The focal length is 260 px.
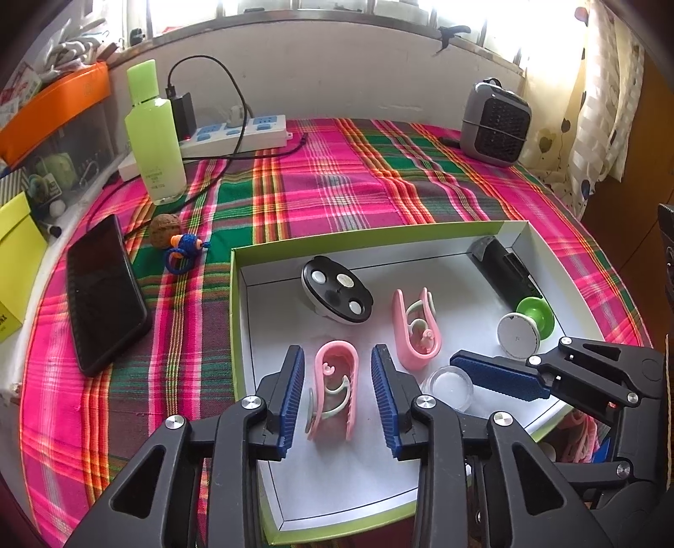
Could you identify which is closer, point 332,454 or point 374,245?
point 332,454

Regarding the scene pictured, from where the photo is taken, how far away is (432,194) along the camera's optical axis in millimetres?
243

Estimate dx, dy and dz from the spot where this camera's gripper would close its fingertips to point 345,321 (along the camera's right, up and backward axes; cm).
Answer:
(0.5, 1.6, -0.8)

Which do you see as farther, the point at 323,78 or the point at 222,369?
the point at 323,78

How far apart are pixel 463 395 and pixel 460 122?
635mm

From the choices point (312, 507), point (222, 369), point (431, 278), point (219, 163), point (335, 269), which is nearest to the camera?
point (312, 507)

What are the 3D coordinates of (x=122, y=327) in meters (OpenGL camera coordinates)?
(-0.145, -0.027, -0.129)

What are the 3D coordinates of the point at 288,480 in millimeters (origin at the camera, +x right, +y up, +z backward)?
(-23, -93, -98)

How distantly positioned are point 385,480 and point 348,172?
27.4cm

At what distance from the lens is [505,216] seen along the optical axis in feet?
0.800

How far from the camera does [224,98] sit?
0.360 m

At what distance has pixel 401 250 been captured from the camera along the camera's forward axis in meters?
0.173

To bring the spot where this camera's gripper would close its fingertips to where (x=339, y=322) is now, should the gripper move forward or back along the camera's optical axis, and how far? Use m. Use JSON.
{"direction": "forward", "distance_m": 0.023}

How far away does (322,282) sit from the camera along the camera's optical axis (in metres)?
0.141

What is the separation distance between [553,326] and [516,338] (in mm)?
30

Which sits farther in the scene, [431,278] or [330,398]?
[431,278]

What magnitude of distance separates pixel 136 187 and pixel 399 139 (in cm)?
38.1

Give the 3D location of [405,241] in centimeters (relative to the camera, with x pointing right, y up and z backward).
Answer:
(4.6, 3.0, -16.8)

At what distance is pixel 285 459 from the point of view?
0.105m

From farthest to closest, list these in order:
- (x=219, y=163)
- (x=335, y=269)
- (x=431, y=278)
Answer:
(x=219, y=163), (x=431, y=278), (x=335, y=269)

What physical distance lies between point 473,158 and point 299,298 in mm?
368

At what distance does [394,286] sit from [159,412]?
6.68 inches

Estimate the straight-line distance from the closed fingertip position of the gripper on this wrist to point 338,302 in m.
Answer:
0.028

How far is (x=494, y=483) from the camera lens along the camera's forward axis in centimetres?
4.6

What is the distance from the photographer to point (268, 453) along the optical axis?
66mm

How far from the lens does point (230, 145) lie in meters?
0.272

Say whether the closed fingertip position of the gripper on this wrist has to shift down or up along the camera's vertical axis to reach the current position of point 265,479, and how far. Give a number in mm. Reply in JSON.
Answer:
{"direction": "down", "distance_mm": 57}
